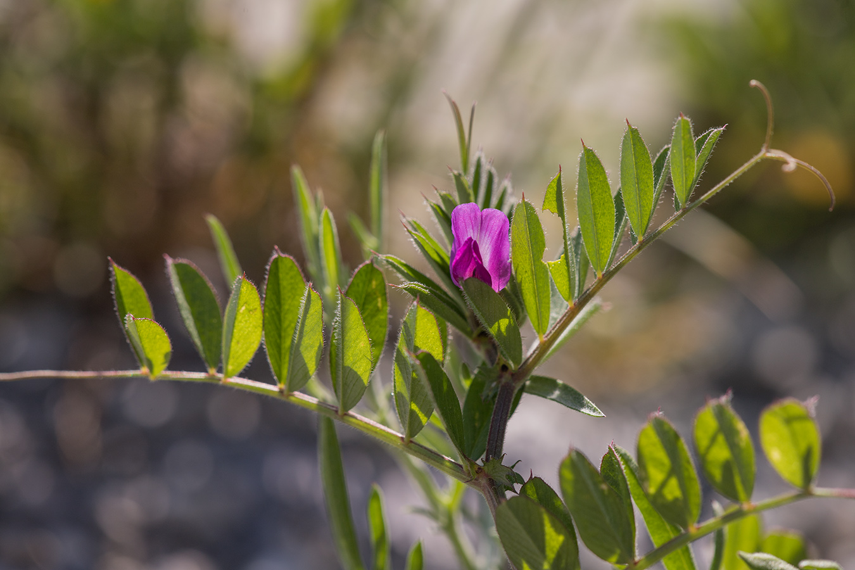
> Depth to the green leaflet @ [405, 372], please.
Looks like 155mm.
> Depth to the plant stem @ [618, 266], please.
Looks like 158mm.
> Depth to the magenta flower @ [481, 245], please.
Looks like 155mm.
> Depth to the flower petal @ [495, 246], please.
Looks like 154mm.
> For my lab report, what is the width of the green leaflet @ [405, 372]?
I'd say 8mm.
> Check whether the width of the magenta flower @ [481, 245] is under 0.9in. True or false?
True.
